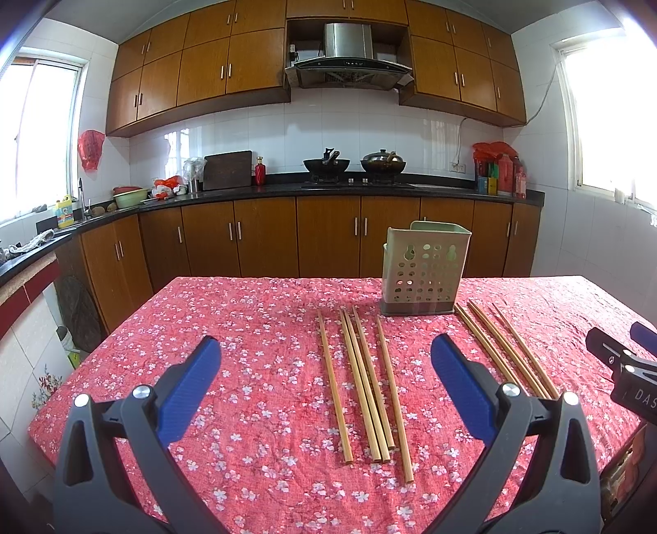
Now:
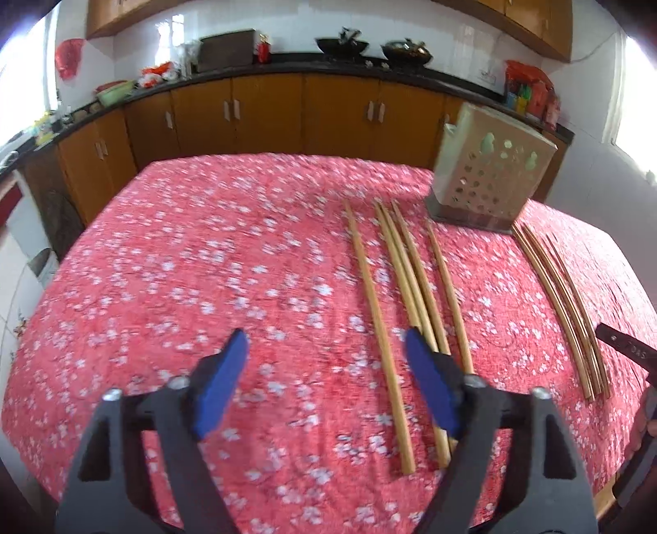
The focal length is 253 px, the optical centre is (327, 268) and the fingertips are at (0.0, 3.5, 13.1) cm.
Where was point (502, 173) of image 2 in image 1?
[429, 270]
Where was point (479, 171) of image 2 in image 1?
[410, 273]
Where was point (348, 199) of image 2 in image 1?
[321, 308]
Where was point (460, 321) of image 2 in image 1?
[392, 377]
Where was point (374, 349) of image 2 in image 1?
[329, 394]
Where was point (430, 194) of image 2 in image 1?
[382, 297]
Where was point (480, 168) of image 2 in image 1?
[410, 271]
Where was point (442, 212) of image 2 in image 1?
[388, 308]
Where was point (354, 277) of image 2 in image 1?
[319, 356]
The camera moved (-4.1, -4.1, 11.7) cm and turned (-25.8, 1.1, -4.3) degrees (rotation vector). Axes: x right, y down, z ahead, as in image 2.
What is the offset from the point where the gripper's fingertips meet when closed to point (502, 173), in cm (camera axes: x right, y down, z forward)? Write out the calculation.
Same point in image 1: (429, 270)
Lens distortion: too large to triangulate
Depth by eye ≈ 21.7 cm
Right of the camera ≈ 19.5 cm
Down from the camera ≈ -10.5 cm
From the fingertips = (right, down, depth) - fingertips = (19.5, -10.5, 21.7) - (0.0, 3.5, 13.1) = (19.5, -14.0, 8.6) cm
If I closed now, would that point be between the fingertips? no
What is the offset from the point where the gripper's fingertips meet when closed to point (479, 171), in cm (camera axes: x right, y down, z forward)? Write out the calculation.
Same point in image 1: (410, 273)
Lens distortion: too large to triangulate
Depth by eye ≈ 22.5 cm
Right of the camera ≈ 16.6 cm
Down from the camera ≈ -10.6 cm
From the fingertips = (right, down, depth) - fingertips = (16.6, -10.6, 22.5) - (0.0, 3.5, 13.1) = (16.6, -14.1, 9.4) cm
If I closed now, would that point be between the fingertips? no
